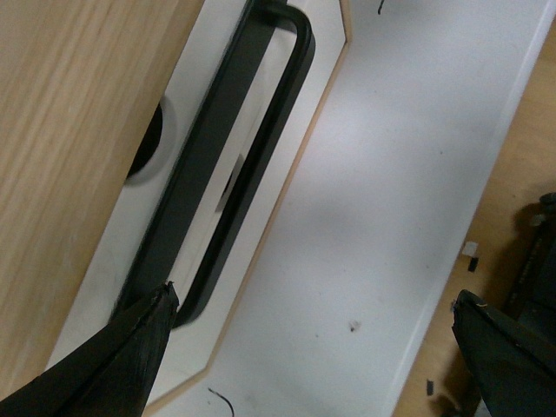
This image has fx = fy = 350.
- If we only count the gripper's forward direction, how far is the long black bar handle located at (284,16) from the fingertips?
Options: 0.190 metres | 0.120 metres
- 0.120 metres
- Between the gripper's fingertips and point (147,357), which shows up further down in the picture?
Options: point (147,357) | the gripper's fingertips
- point (147,357)
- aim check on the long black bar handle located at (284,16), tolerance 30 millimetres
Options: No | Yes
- No
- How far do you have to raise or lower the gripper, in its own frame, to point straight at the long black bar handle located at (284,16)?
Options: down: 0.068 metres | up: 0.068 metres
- up: 0.068 metres
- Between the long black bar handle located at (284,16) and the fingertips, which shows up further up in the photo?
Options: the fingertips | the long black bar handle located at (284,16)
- the long black bar handle located at (284,16)
